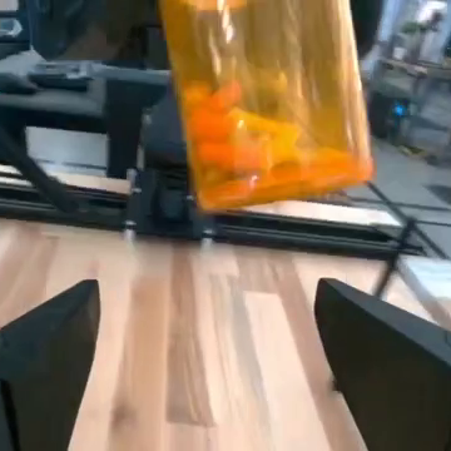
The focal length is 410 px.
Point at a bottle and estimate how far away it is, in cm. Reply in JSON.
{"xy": [262, 51], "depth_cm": 9.6}
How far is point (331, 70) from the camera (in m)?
0.096
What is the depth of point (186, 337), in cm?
41.0
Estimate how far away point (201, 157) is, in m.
0.103
